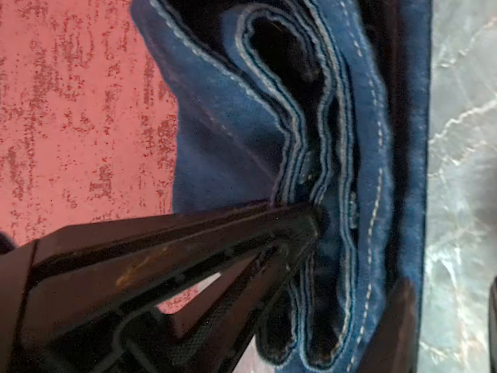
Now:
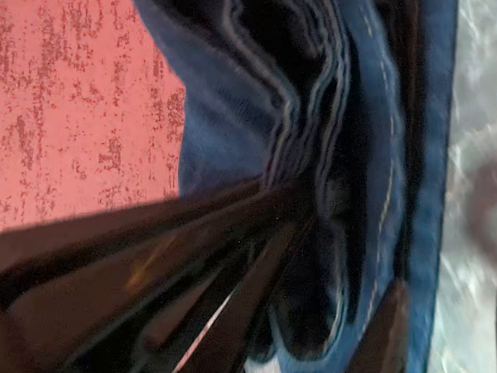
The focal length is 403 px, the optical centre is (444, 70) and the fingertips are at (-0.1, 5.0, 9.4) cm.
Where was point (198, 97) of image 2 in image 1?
[202, 121]
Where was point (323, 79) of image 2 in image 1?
[326, 98]
